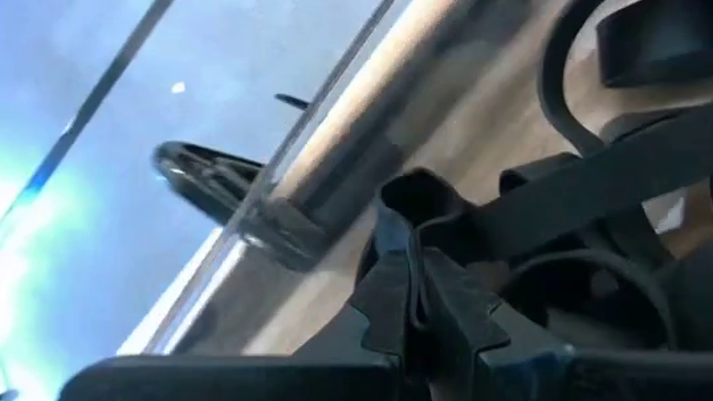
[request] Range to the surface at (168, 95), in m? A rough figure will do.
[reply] approximately 1.43 m
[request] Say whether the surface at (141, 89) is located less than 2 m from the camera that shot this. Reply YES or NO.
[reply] YES
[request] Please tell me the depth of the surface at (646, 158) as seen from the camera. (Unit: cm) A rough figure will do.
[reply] approximately 10 cm
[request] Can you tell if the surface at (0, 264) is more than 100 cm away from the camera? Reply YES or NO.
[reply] YES
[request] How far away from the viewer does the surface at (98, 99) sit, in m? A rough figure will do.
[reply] approximately 1.56 m
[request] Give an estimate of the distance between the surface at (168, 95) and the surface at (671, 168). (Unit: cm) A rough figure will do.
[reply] approximately 154 cm
